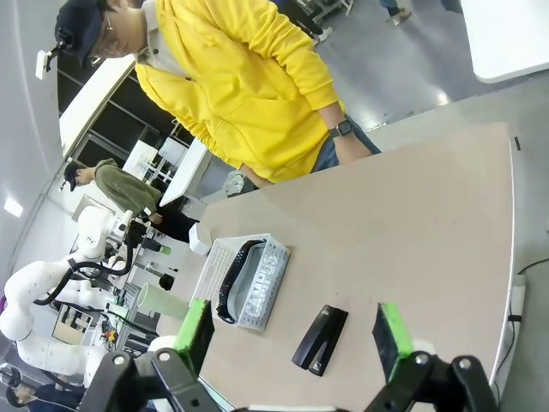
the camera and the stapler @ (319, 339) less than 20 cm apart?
No.
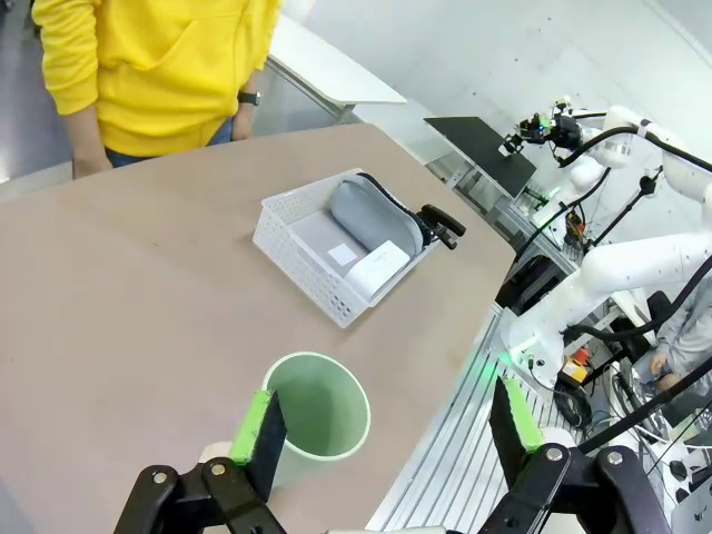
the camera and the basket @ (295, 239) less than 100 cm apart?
Yes.
